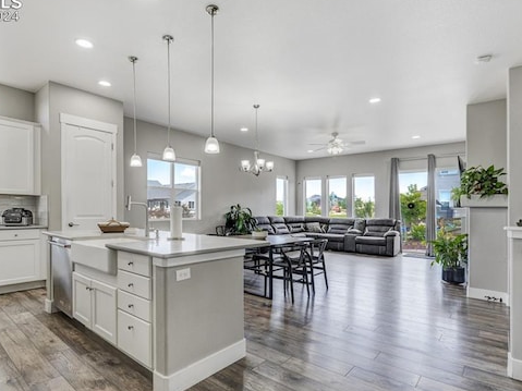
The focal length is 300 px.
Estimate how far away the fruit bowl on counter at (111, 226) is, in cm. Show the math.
Edges: (97, 226), (129, 225)
Actual size ~ 38.3 cm
Size in pixels = sqrt((129 - 97)**2 + (226 - 225)**2) = 32 px
Depth = focal length * actual size / size in pixels = 300 * 38.3 / 32 = 359.1 cm
